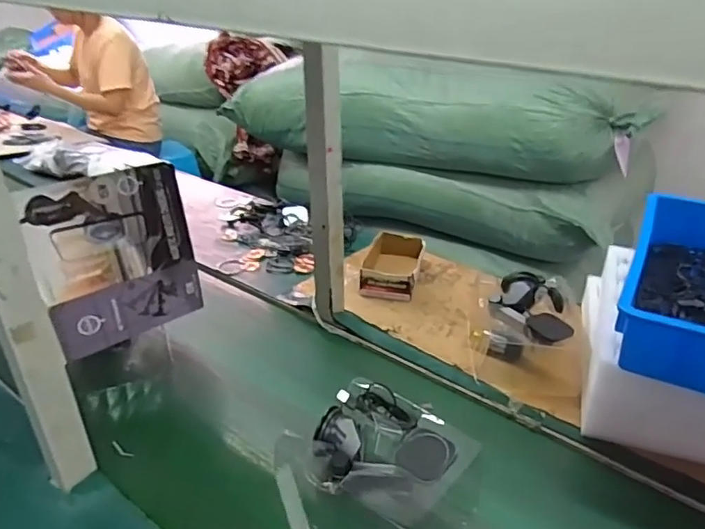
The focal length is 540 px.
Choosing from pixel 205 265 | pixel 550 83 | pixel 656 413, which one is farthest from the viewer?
pixel 550 83

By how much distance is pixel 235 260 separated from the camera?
117.1cm

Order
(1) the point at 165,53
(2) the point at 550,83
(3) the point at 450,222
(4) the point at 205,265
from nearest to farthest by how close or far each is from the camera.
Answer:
(4) the point at 205,265
(2) the point at 550,83
(3) the point at 450,222
(1) the point at 165,53

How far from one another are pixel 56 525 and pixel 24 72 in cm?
203.4

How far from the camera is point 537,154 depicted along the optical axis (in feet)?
5.00

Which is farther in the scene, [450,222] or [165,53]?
[165,53]

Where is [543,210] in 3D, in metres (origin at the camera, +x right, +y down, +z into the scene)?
(0.624, -0.176, 1.714)

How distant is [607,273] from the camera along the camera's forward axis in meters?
0.88

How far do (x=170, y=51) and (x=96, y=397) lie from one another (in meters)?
2.13

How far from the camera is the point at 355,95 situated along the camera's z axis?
6.084ft

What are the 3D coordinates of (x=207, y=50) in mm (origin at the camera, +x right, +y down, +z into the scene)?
(-662, -982, 2532)

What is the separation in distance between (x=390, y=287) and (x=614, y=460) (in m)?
0.47

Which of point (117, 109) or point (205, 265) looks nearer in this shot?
point (205, 265)

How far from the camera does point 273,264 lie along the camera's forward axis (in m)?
1.16

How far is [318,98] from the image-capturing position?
0.79m

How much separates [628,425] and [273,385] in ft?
1.74

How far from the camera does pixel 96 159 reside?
5.311 feet

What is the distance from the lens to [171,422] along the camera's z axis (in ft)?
2.67

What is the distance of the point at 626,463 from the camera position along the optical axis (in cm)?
68.7

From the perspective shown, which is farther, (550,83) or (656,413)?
(550,83)

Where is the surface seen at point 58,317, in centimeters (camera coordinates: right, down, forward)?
(-38.2, 6.9, 73.7)

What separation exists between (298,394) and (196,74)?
7.024ft

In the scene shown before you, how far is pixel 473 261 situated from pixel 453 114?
0.53 meters
